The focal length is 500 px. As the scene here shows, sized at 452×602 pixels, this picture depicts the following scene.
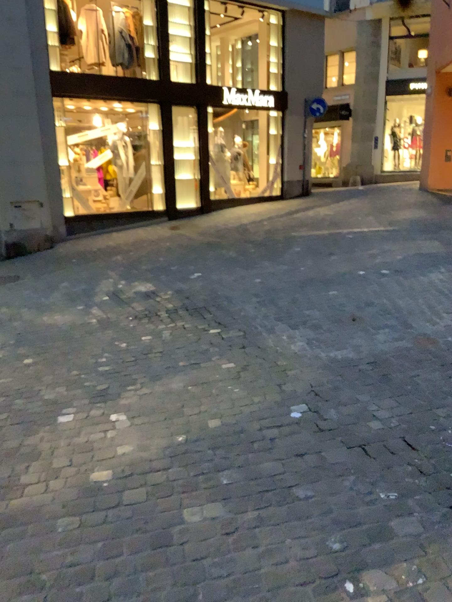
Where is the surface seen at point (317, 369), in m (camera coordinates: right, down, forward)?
(0.62, 0.50, 3.38)

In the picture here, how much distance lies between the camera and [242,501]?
208 cm

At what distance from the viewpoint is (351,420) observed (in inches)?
104

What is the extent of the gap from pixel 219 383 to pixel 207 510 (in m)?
1.32

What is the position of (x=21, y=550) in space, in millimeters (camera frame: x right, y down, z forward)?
(-774, 973, 1905)

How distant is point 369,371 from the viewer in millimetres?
3244

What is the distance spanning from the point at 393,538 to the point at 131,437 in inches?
56.0

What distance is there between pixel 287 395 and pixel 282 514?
3.64 feet

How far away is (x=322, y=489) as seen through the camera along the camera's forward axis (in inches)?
82.8

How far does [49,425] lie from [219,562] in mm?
1536

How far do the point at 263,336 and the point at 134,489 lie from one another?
211 centimetres

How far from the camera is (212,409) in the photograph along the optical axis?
296cm

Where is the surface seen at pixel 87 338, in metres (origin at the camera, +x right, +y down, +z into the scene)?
(-1.26, 0.40, 4.58)

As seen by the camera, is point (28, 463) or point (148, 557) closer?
point (148, 557)

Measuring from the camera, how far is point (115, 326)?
15.9 feet

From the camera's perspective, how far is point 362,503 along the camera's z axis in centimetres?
199

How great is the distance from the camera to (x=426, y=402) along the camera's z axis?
2.77 metres

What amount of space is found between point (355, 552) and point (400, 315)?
2801mm

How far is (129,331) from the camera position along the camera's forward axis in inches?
183
